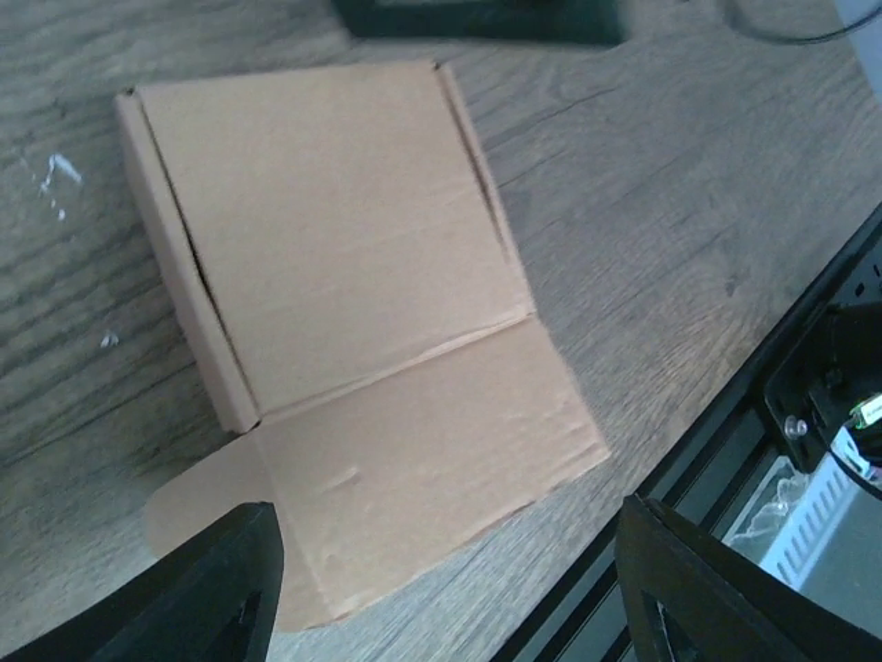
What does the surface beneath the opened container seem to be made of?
It seems to be wood or a wood-look laminate with a visible grain.
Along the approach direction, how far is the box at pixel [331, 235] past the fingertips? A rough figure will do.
9 cm
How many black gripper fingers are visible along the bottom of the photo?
Two fingers
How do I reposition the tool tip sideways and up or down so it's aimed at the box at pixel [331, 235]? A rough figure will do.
left: 4 cm, then up: 3 cm
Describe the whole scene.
A plain brown cardboard box with its flap folded out lies on a grey-brown wood-grain surface, with two black gripper fingers at the bottom of the view. A blurry dark green object is at the top edge. To the right, past the black edge of the surface, there are dark parts, a cable and a white slotted item.
